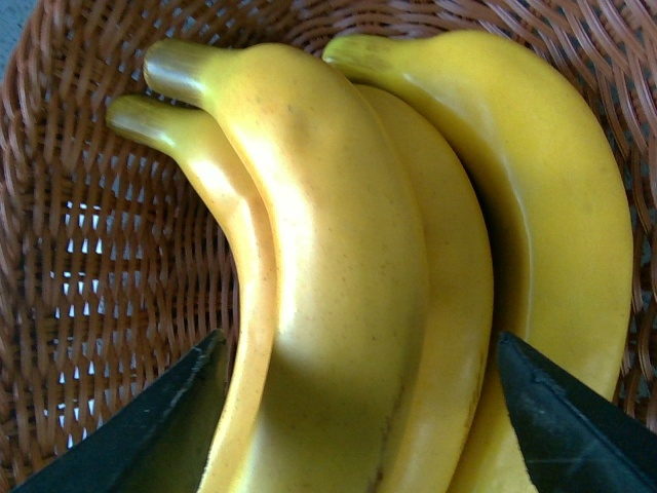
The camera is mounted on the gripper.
> To get the wicker basket at x=117, y=271 over to the banana at x=530, y=144, would it have to go right or left in the image?
right
> In this photo, would you say the banana at x=530, y=144 is down or up from the wicker basket at x=117, y=271?
up
